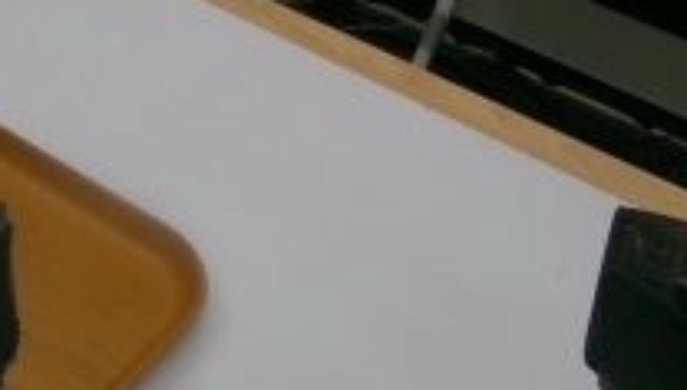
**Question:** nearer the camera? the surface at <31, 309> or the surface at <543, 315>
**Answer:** The surface at <31, 309>.

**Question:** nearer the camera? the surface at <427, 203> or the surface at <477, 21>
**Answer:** The surface at <427, 203>.

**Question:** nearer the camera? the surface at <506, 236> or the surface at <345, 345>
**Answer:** The surface at <345, 345>.

